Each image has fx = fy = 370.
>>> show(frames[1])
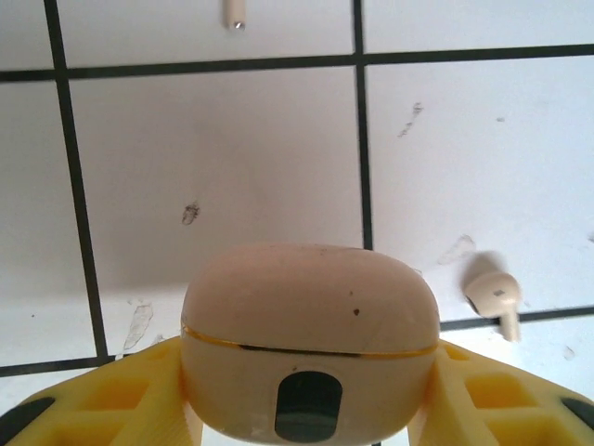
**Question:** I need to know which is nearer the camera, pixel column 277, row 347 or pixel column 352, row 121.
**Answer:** pixel column 277, row 347

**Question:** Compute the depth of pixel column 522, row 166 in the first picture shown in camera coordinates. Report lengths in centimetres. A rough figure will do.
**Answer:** 14

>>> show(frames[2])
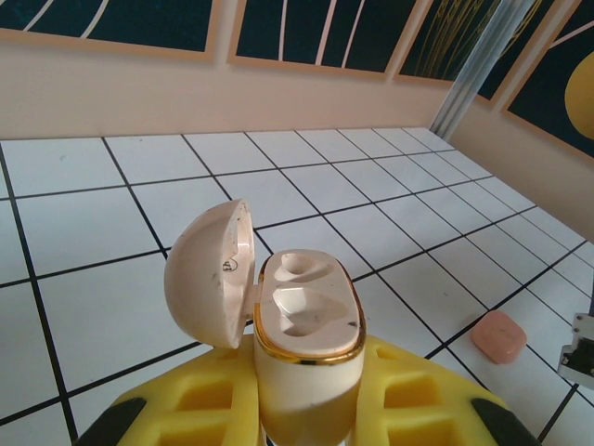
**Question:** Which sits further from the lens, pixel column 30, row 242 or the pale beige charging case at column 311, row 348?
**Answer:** pixel column 30, row 242

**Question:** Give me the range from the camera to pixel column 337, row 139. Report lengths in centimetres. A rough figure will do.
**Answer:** 65

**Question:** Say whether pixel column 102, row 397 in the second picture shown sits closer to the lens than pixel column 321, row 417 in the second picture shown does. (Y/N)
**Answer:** N

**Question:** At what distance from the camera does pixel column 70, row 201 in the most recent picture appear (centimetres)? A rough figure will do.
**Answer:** 35

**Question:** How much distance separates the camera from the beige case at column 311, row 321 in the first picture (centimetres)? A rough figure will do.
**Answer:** 7

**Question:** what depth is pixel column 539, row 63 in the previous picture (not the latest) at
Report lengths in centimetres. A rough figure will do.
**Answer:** 13

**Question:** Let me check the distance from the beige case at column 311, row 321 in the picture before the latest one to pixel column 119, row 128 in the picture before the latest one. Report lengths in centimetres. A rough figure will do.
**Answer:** 10

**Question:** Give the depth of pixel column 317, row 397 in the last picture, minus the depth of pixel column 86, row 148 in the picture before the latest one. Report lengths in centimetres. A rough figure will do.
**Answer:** -6

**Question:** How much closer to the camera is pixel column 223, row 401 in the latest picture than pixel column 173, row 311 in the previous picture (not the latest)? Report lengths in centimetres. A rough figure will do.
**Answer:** 6

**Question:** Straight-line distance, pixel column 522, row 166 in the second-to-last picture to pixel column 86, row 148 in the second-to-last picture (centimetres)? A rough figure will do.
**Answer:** 16

